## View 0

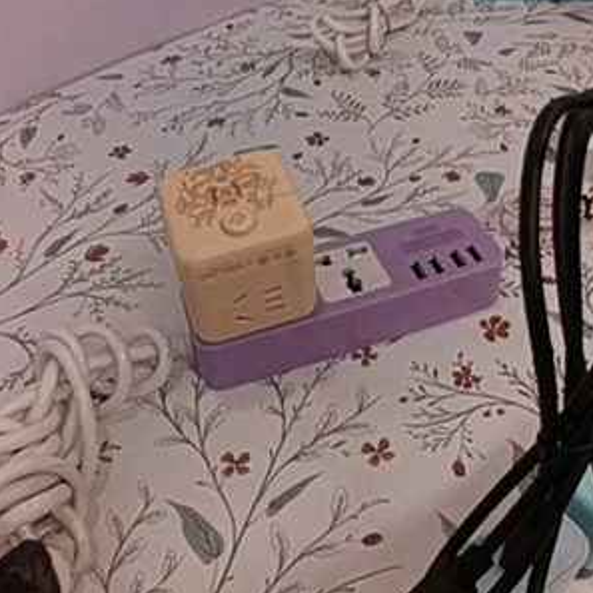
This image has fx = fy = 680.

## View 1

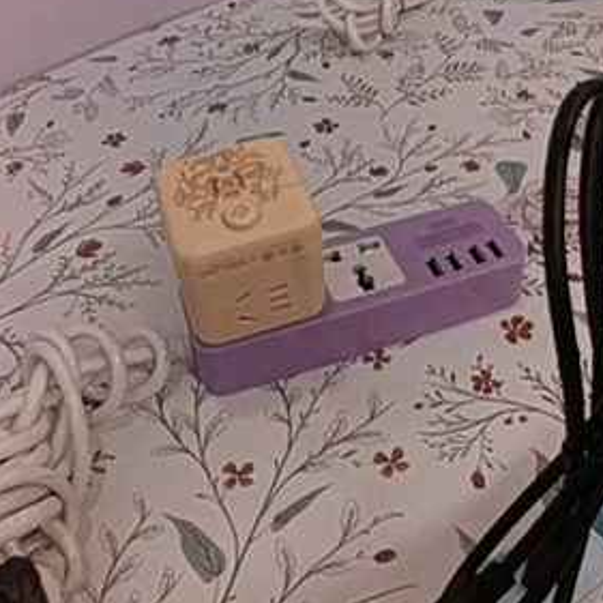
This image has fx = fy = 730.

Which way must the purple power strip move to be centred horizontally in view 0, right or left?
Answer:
Left
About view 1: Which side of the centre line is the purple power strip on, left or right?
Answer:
Right
